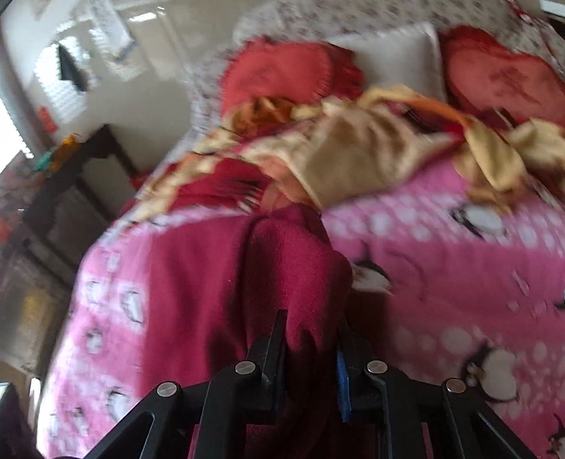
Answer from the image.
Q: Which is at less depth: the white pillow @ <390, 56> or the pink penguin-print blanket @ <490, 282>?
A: The pink penguin-print blanket
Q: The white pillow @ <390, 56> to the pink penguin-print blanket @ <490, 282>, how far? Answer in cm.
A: 54.6 cm
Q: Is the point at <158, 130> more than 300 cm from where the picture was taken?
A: No
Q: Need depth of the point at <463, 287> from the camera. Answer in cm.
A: 14.2 cm
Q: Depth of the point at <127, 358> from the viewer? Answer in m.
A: 0.259 m
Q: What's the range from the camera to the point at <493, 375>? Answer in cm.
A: 9.5 cm
